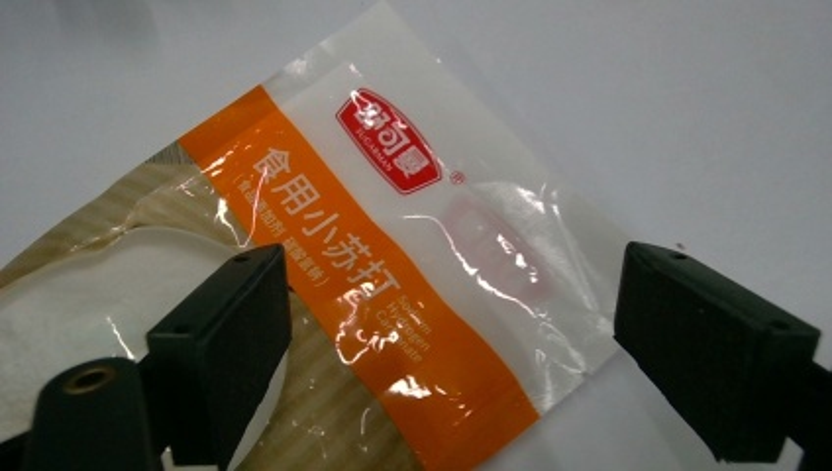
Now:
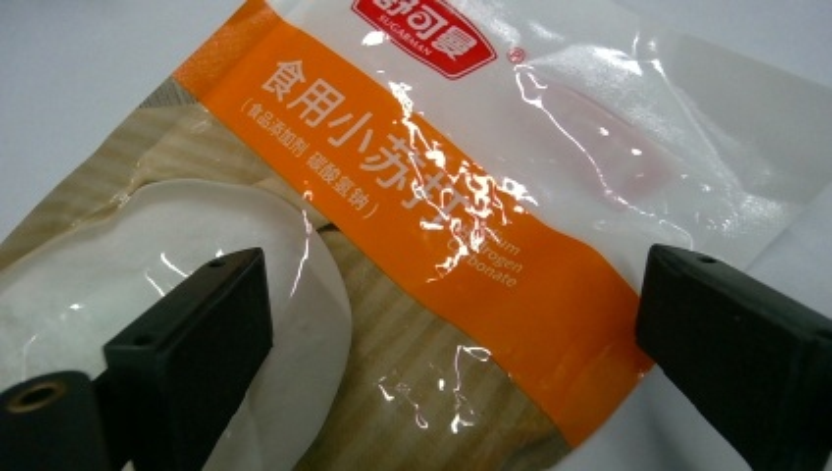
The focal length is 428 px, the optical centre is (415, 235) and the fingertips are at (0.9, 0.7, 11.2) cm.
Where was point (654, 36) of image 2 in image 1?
[556, 188]
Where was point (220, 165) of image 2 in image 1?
[204, 221]
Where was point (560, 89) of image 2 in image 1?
[485, 211]
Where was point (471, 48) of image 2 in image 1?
[423, 167]
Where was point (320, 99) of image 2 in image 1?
[300, 192]
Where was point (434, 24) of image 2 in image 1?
[398, 142]
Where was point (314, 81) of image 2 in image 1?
[297, 175]
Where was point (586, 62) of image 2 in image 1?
[507, 194]
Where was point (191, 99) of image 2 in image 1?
[189, 160]
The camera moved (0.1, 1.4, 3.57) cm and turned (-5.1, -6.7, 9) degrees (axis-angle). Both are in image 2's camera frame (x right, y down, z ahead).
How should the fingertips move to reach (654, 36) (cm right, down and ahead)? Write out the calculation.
In image 1: (556, 188)
Lens distortion: small
Without the rotation = (556, 188) rotated by (5.1, 6.7, -9) degrees = (604, 119)
Parallax in y = 119 - 36 = 83 px
Pixels from centre = 119 - 235 = -116 px
Depth = (focal length * move down - pixels from centre * move ahead) / parallax = (428 * 1.4 - (-116) * 3.57) / 83 = (599.2 - (-414.12)) / 83 = 1013.32 / 83 = 12.2 cm
Right of the camera = (x - centre x) * depth / focal length = (654 - 415) * 12.2 / 428 = 6.8 cm
Down from the camera = (y - centre y) * depth / focal length = (36 - 235) * 12.2 / 428 = -5.7 cm
Offset = (right, down, depth) - fingertips = (6.8, -5.7, 12.2) - (0.9, 0.7, 11.2) = (5.9, -6.4, 1.0) cm
Between the fingers? no
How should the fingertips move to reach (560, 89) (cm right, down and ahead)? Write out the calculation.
In image 1: (485, 211)
Lens distortion: small
Without the rotation = (485, 211) rotated by (5.1, 6.7, -9) degrees = (531, 156)
Parallax in y = 156 - 89 = 67 px
Pixels from centre = 156 - 235 = -79 px
Depth = (focal length * move down - pixels from centre * move ahead) / parallax = (428 * 1.4 - (-79) * 3.57) / 67 = (599.2 - (-282.03)) / 67 = 881.23 / 67 = 13.2 cm
Right of the camera = (x - centre x) * depth / focal length = (560 - 415) * 13.2 / 428 = 4.5 cm
Down from the camera = (y - centre y) * depth / focal length = (89 - 235) * 13.2 / 428 = -4.5 cm
Offset = (right, down, depth) - fingertips = (4.5, -4.5, 13.2) - (0.9, 0.7, 11.2) = (3.6, -5.2, 2.0) cm
Between the fingers? no
